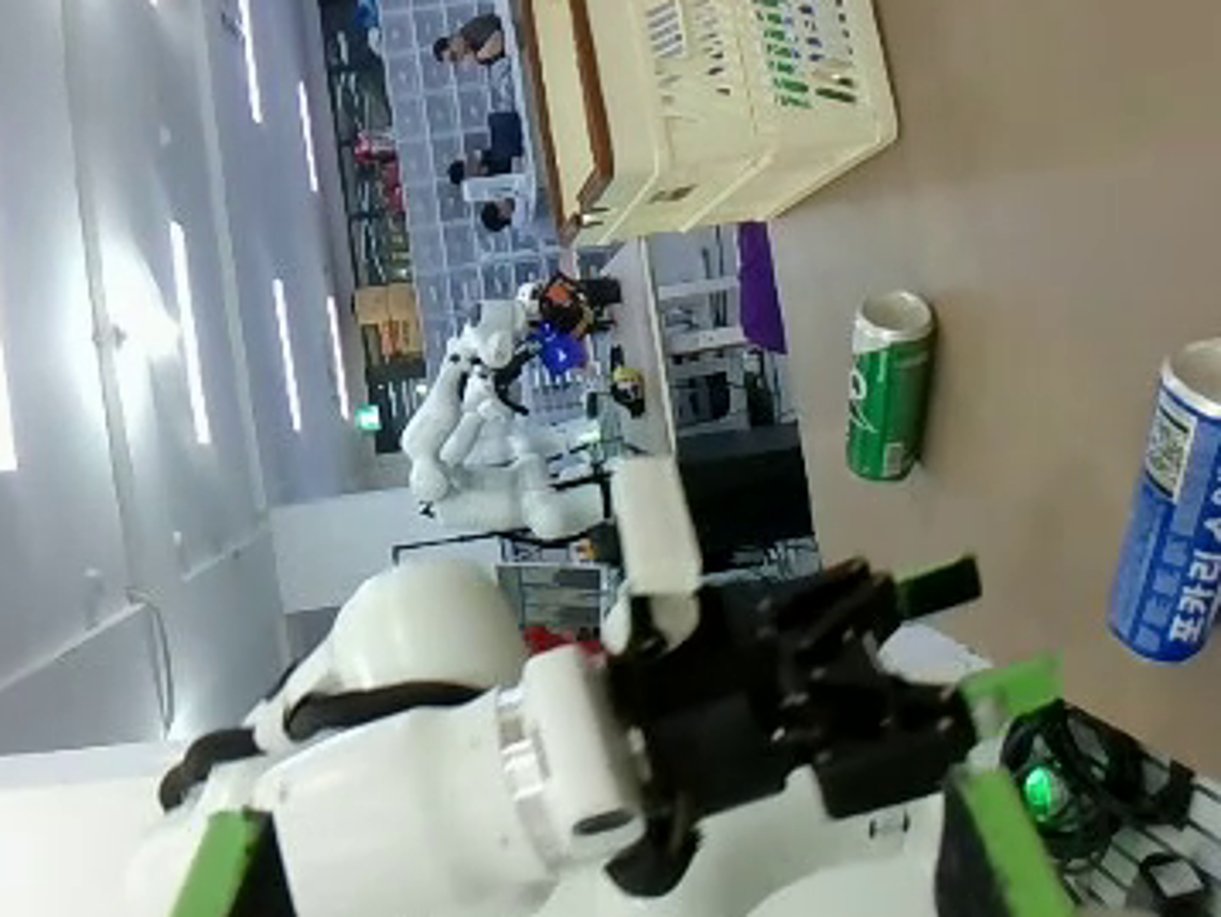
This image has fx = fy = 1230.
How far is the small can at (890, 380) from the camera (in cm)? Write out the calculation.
Real size ≈ 13.0 cm
Edges: (883, 480), (896, 296)
Apparent size = √((896 − 883)² + (480 − 296)²) = 184 px
Distance from the camera = focal length × real size / apparent size = 1230 × 13.0 / 184 = 86.9 cm
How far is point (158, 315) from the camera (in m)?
4.245
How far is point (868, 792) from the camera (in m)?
0.461
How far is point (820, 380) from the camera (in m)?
1.067
